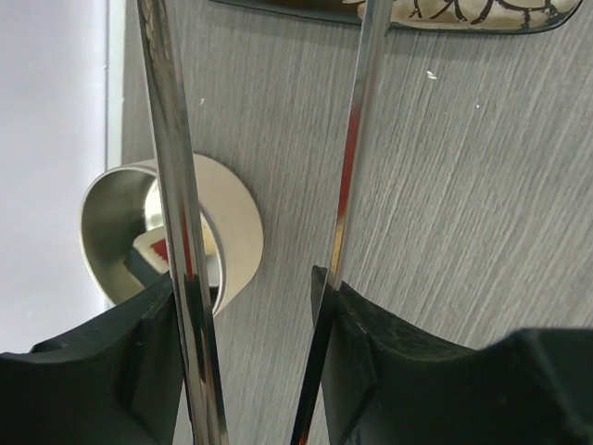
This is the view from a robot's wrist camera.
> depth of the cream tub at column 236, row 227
Approx. 0.246 m
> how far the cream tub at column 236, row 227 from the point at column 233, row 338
Approx. 0.126 m
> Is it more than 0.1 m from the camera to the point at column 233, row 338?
Yes
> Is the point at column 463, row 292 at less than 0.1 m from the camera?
No
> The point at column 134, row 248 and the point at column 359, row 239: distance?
Approx. 0.155 m
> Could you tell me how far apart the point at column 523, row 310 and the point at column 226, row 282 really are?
Approx. 0.171 m
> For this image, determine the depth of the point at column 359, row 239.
Approx. 0.262 m
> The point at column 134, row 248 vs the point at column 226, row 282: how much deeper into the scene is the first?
Approx. 0.038 m
